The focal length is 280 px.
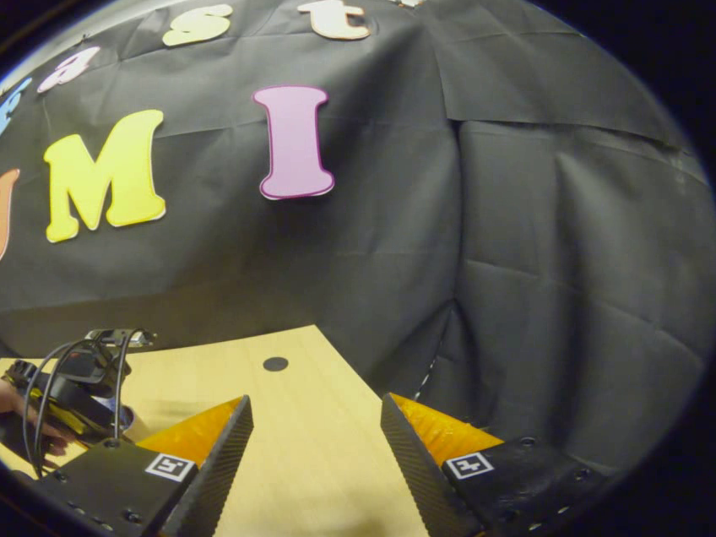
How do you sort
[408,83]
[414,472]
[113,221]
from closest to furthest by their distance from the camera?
[414,472]
[113,221]
[408,83]

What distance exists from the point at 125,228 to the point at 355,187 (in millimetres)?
529

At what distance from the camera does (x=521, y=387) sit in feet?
1.819

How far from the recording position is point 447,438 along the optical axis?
9.0 cm

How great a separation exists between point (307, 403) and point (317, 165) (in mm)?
528

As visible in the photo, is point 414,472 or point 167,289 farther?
point 167,289

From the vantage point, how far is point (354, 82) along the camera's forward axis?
0.540 metres

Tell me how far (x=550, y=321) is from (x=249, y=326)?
704mm

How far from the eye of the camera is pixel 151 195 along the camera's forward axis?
430 millimetres

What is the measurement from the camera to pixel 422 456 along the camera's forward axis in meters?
0.078

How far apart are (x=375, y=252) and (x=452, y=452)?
1.943 ft

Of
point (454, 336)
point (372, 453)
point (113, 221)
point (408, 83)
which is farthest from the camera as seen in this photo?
point (454, 336)

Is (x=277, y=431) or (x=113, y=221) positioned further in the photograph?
(x=113, y=221)

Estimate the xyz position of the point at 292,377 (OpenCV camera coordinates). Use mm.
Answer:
(-113, 224, 444)

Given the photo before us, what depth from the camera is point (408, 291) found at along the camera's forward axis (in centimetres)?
70.7

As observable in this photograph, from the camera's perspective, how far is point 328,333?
0.675 metres

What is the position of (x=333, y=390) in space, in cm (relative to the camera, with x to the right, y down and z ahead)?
(-3.7, 23.4, 41.7)

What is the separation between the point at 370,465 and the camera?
0.261 meters

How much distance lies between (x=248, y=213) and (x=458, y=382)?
791 millimetres

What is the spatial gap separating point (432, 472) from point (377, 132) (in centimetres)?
69.8

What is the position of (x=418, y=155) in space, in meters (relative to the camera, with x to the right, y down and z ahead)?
(0.163, -0.327, 0.636)

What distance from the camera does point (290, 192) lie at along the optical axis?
1.782 feet

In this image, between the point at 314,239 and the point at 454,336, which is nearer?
the point at 314,239
